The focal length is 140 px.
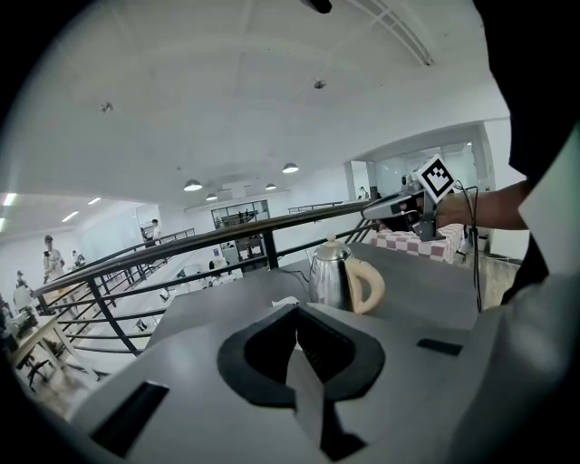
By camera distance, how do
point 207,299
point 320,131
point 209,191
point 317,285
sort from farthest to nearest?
1. point 209,191
2. point 320,131
3. point 207,299
4. point 317,285

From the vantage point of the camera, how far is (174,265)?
373.0 cm

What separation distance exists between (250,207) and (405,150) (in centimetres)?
695.0

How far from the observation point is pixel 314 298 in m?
0.345

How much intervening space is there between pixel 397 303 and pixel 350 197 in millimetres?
4424

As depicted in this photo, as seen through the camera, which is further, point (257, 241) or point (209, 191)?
point (257, 241)

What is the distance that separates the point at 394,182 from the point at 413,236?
14.772 ft

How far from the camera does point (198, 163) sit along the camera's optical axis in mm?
3871

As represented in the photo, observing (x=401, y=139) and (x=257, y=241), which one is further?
(x=257, y=241)

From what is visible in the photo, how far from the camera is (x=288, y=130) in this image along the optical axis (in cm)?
352.5

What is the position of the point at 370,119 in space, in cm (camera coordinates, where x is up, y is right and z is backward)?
(266.5, 179.3, -236.4)

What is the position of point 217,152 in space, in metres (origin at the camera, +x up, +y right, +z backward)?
(2.656, -2.437, -3.761)

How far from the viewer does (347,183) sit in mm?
4130

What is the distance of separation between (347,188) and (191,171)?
5556 mm

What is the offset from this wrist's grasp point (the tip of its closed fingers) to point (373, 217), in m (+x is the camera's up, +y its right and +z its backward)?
(0.086, 0.159, -0.148)

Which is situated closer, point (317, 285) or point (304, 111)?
point (317, 285)

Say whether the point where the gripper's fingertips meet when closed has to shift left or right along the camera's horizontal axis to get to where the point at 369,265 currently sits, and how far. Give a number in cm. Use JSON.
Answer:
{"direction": "right", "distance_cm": 16.1}

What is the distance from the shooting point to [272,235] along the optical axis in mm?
851

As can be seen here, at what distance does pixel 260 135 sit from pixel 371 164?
12.734ft

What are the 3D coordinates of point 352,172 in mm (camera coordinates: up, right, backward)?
(1981, 1912, -4001)

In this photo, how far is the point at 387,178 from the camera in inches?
164.23

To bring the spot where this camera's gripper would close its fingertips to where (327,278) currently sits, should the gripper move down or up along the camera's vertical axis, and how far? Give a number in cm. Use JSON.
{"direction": "down", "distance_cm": 5.4}

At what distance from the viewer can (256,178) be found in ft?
20.418

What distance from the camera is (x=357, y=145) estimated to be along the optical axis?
3064mm

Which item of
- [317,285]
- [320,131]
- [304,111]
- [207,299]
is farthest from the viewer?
[320,131]

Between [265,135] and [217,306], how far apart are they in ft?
14.992

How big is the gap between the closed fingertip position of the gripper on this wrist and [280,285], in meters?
0.511
